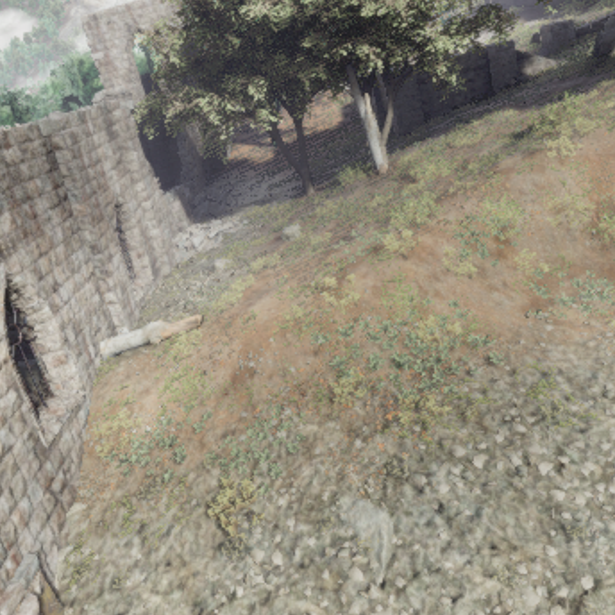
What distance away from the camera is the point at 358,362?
40.9 ft

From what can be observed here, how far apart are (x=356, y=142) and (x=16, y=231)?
21898mm

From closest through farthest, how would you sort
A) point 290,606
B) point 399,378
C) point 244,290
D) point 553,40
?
point 290,606, point 399,378, point 244,290, point 553,40

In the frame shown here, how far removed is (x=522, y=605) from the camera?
8893 millimetres

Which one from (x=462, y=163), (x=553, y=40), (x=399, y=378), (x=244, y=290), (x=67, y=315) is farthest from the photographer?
(x=553, y=40)

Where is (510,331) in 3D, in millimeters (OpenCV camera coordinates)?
(4419, 465, 12933)

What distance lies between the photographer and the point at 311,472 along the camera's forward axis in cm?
1105

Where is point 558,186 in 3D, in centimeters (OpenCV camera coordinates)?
(660, -326, 1531)

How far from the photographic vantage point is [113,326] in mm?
15697

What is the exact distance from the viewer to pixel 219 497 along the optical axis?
1083cm

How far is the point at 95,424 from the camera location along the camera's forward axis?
12880mm

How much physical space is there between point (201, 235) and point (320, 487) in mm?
14240

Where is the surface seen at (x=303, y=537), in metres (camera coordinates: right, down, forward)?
(-0.11, 3.91, 10.26)

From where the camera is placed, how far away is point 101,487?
11888 mm

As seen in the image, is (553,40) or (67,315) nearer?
(67,315)

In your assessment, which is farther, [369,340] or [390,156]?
[390,156]

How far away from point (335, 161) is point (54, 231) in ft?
58.6

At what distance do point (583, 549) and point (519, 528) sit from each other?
3.00ft

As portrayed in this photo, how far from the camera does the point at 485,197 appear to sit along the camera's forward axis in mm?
15433

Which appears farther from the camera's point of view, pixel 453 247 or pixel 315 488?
pixel 453 247

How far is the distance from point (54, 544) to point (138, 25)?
96.9 feet

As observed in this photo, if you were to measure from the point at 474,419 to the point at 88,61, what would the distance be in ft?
139

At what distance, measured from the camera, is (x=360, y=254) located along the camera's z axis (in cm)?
1477
